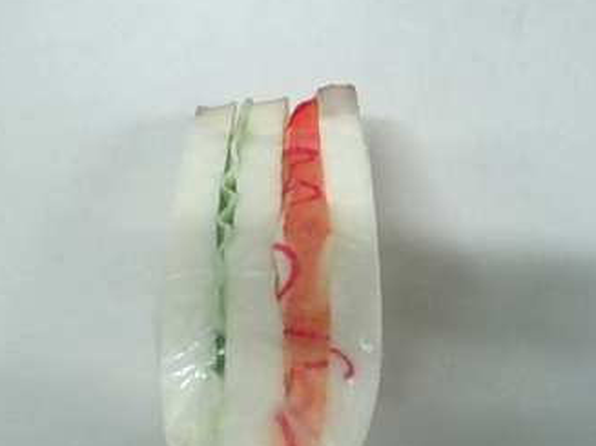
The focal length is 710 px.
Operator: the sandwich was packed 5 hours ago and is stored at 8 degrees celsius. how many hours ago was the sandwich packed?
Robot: 5 hours ago
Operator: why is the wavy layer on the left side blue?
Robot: it isn't blue, the wavy layer on the left is green.
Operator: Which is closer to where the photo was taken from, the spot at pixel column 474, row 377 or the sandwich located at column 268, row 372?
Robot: The sandwich located at column 268, row 372
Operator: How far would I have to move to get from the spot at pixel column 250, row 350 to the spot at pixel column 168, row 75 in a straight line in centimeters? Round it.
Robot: 14 cm
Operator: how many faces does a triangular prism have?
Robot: five faces
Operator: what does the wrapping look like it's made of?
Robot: it looks like thin, clear plastic.
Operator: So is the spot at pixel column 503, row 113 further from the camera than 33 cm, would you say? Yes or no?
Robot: No
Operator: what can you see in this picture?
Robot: there's just a wrapped sandwich on a plain pale surface.
